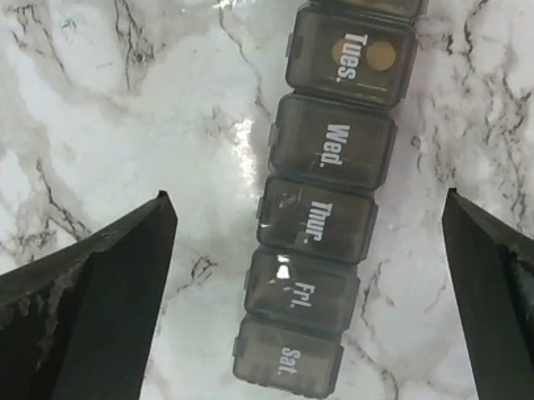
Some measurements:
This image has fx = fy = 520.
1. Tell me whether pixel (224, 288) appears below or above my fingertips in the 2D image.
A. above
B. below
B. below
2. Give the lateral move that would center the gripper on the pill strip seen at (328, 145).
Right: 6 millimeters.
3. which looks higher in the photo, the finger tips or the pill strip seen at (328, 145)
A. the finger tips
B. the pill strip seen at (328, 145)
B. the pill strip seen at (328, 145)
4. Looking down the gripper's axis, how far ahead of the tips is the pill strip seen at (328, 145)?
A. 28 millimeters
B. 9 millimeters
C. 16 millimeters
A. 28 millimeters
